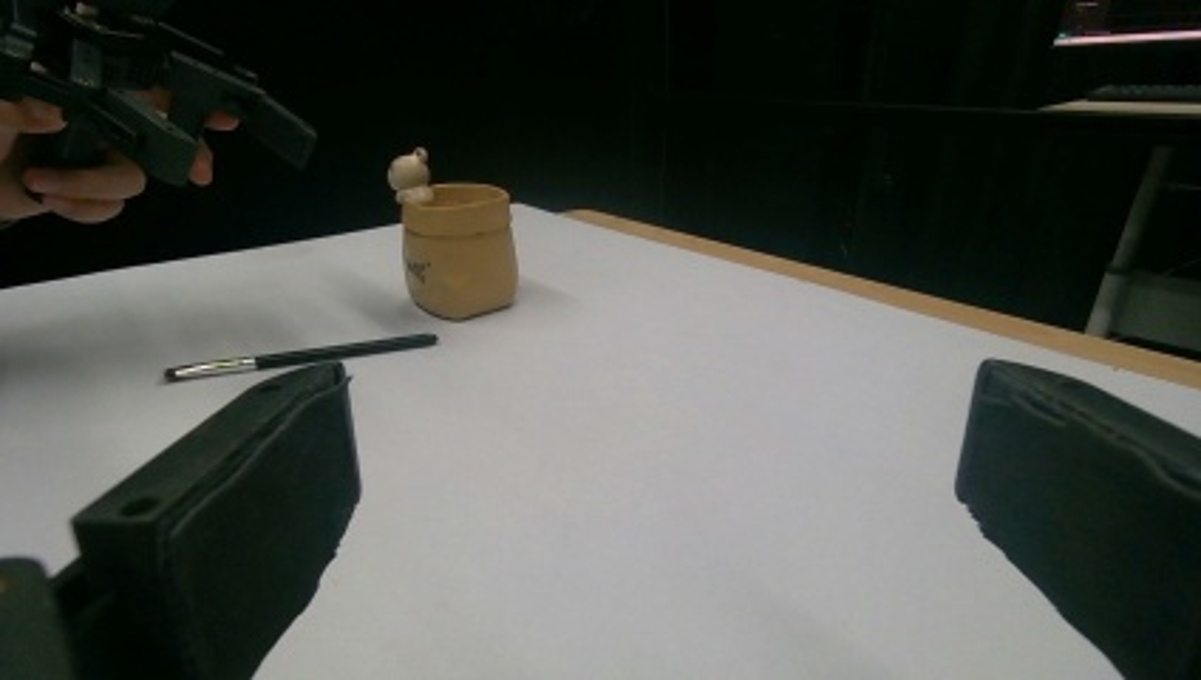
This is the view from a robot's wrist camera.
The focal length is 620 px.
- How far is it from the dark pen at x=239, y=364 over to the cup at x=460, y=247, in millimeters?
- 143 millimeters.
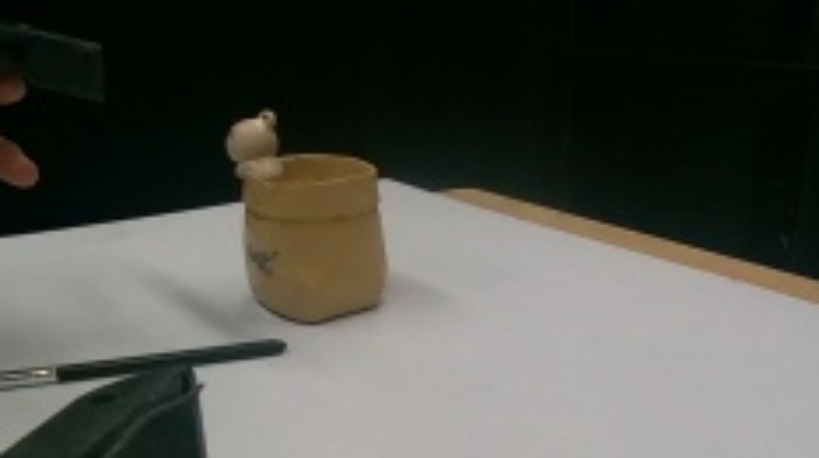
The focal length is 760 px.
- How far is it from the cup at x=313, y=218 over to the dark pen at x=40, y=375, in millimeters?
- 145 millimeters.
